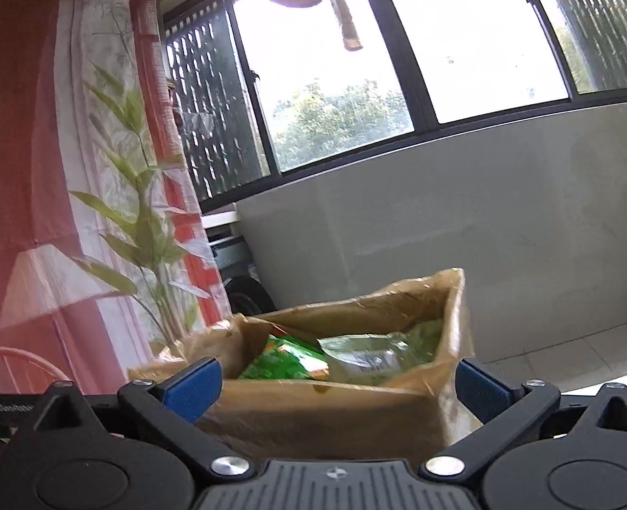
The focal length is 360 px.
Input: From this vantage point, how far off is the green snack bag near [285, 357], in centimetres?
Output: 36.0 cm
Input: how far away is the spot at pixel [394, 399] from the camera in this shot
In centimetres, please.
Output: 18.3 cm
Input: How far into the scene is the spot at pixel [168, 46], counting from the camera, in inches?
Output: 73.9 in
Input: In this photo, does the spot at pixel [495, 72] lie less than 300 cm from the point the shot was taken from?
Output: yes
